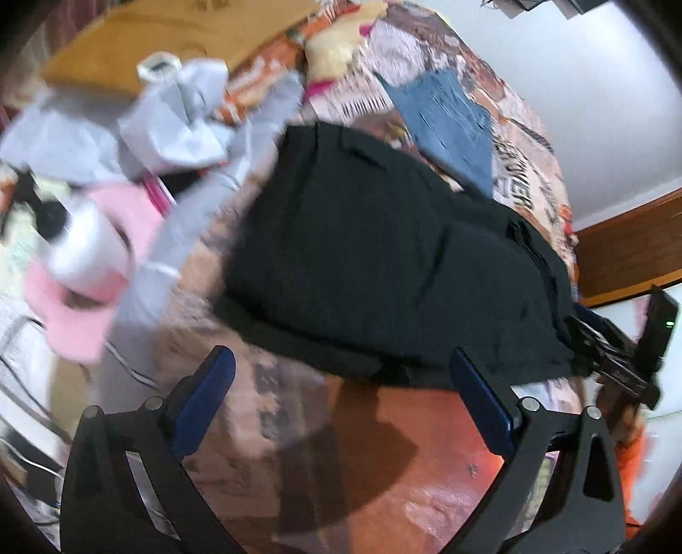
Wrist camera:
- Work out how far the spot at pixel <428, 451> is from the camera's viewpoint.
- 110 mm.
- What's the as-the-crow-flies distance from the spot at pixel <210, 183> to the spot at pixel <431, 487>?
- 245 mm.
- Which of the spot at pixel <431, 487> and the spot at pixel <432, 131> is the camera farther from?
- The spot at pixel <432, 131>.
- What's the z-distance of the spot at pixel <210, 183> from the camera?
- 175 mm.
